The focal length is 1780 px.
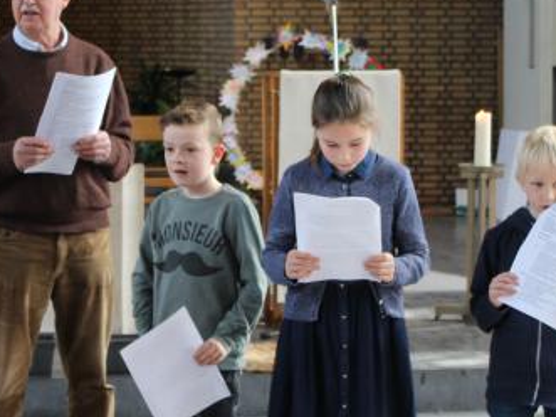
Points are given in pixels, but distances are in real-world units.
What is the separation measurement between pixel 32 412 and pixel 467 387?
1666mm

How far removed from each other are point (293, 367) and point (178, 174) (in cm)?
58

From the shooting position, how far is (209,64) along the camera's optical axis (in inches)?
589

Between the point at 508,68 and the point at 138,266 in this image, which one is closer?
the point at 138,266

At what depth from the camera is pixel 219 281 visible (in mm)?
4479

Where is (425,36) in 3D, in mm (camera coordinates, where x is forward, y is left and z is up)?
(14422, -1194, 1391)

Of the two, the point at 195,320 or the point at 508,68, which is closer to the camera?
the point at 195,320

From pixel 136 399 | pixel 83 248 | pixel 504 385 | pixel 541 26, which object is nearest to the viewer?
pixel 504 385

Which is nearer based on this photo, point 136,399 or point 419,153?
point 136,399

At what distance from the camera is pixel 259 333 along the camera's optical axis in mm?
7823

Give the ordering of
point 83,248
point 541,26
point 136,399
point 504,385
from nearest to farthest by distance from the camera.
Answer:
point 504,385, point 83,248, point 136,399, point 541,26

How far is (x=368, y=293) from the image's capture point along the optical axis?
420 cm

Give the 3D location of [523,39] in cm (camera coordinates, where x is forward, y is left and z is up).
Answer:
(1364, -187, 129)

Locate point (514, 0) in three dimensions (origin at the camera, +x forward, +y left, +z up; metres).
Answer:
(13.80, -1.83, 1.60)

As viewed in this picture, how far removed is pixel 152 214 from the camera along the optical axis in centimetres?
458

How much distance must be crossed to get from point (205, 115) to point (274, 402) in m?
0.73

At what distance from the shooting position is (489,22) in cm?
1453

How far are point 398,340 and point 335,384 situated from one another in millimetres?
184

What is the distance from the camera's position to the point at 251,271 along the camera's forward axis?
4.45 m

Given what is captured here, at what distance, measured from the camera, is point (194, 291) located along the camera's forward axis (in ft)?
14.7

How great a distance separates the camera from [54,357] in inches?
274

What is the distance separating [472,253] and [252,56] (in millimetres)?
1382

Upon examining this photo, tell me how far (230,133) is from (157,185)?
4215mm
